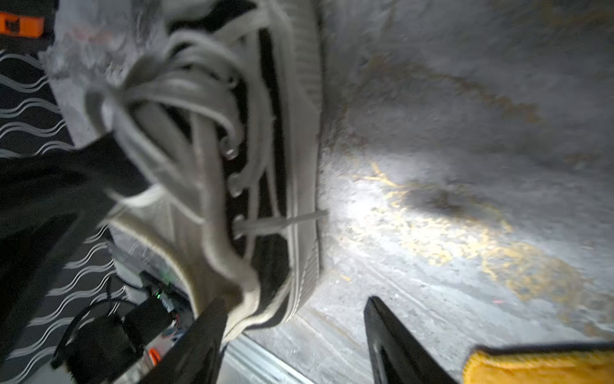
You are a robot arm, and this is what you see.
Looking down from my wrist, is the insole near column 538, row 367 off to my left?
Nope

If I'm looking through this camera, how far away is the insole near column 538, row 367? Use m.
About 0.112 m from the camera.

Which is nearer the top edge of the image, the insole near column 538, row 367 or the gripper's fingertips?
The gripper's fingertips are closer to the top edge than the insole near column 538, row 367.

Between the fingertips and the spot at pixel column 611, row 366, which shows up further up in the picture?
The fingertips are further up in the picture.

